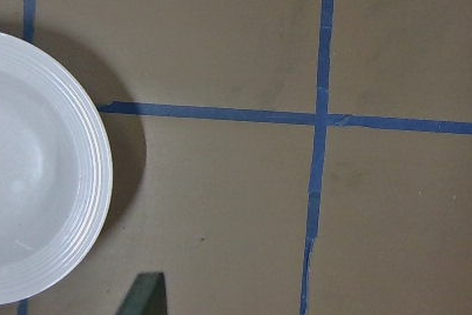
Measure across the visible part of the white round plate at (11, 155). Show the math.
Real size ≈ 21.6 cm
Edge pixels: (11, 37), (11, 301)
Apparent size = 301 − 37 = 264 px
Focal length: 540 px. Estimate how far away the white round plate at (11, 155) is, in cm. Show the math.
Depth = focal length × real size / apparent size = 540 × 21.6 / 264 = 44.2 cm
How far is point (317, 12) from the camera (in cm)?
44.5
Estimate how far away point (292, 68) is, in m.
0.450
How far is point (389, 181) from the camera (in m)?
0.460
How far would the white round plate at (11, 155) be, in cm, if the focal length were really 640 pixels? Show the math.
Depth = focal length × real size / apparent size = 640 × 21.6 / 264 = 52.4 cm
